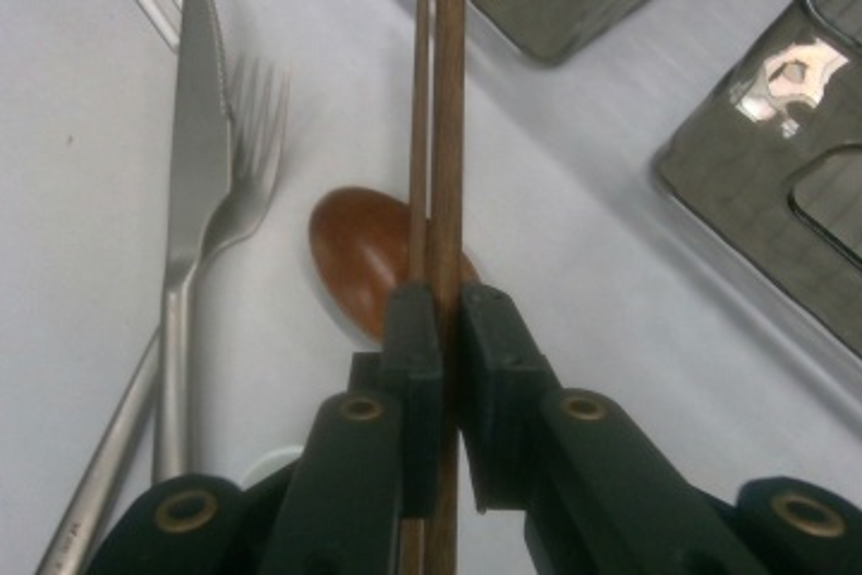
### For a two-finger grasp, how wide is the wooden spoon seen at (360,219)?
My estimate is 2.8 cm.

### how long the wooden spoon seen at (360,219) is?
My estimate is 4.4 cm.

### In this picture, how far from the camera is the wooden spoon seen at (360,219)?
I'd say 16.2 cm.

